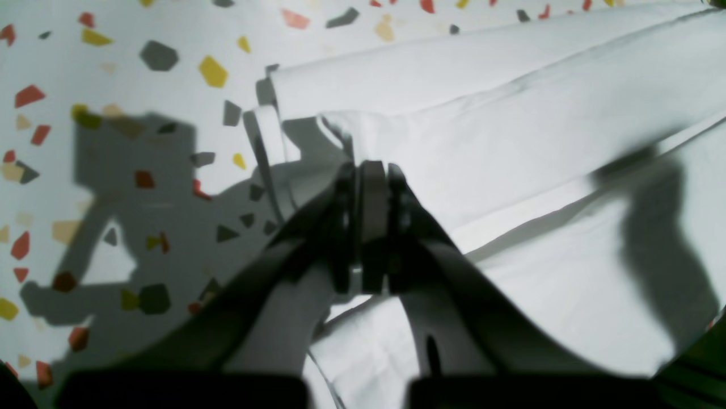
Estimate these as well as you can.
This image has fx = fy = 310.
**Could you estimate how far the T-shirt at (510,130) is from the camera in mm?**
174 mm

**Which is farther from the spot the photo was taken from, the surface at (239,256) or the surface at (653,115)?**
The surface at (653,115)

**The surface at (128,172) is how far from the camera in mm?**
136 mm

